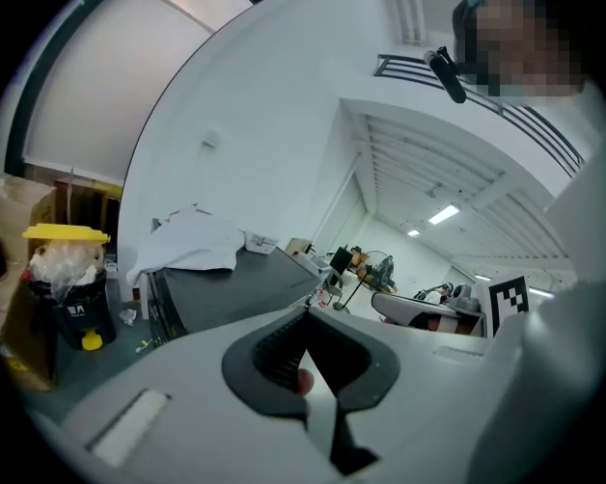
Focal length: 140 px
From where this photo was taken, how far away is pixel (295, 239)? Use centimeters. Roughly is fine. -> about 196 centimeters
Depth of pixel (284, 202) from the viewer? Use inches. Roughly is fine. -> about 56 inches
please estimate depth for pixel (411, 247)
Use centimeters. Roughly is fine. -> about 453 centimeters
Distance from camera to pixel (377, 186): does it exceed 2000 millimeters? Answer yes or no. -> yes
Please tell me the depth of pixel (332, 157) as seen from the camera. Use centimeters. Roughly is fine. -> about 163 centimeters
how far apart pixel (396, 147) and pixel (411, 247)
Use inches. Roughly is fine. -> about 163 inches
